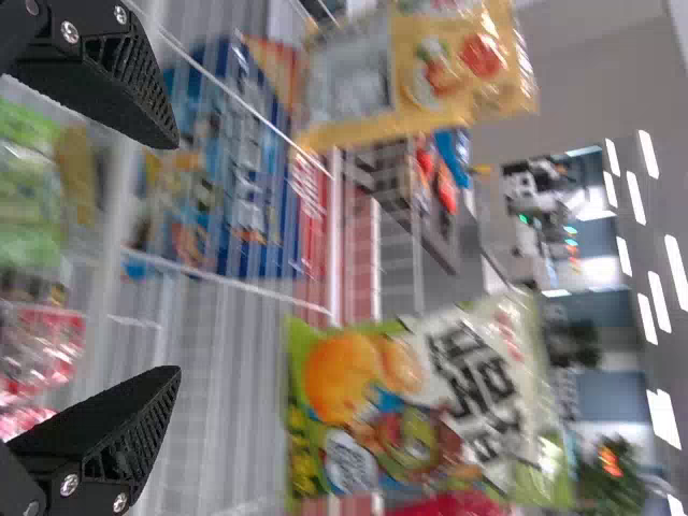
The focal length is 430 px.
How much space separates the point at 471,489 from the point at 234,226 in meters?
0.315

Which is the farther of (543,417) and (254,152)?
(254,152)

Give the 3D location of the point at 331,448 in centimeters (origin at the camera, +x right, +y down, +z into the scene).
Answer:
(-1.3, 15.2, 33.1)

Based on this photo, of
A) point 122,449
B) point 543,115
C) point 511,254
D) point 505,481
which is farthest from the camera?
point 511,254

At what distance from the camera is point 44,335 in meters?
0.508

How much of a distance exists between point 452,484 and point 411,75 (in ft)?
1.139

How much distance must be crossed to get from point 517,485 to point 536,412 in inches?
2.18

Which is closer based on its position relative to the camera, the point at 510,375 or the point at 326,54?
the point at 510,375

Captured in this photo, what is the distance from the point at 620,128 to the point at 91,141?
2.224m

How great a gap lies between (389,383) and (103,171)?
372 millimetres

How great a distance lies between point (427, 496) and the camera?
349 millimetres

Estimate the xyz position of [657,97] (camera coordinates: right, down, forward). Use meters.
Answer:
(1.327, -0.683, 1.805)

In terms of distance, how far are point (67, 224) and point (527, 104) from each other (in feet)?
1.611

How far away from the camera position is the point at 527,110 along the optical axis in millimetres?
368

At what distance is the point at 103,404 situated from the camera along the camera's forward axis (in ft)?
0.402

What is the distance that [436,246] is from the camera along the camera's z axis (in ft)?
4.840

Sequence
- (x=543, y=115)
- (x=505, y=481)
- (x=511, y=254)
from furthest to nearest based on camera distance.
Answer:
(x=511, y=254)
(x=543, y=115)
(x=505, y=481)

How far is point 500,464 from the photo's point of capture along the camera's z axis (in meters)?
0.313

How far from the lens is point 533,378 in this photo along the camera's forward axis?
0.323 m

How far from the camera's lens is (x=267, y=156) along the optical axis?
0.451 metres

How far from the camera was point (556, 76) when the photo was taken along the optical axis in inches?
71.68

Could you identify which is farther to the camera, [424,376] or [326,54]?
[326,54]

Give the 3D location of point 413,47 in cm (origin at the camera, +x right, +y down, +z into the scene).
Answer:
(5.9, -19.2, 38.8)
